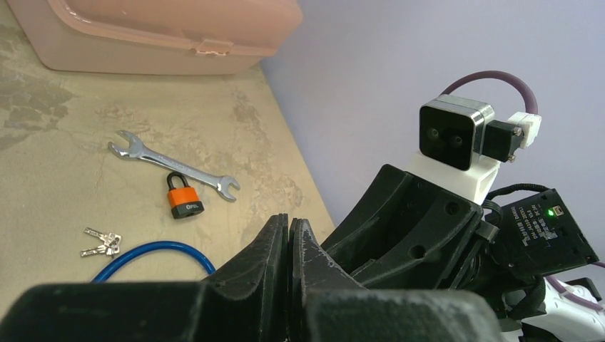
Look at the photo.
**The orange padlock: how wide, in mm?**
38

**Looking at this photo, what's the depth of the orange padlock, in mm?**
452

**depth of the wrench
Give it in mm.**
441

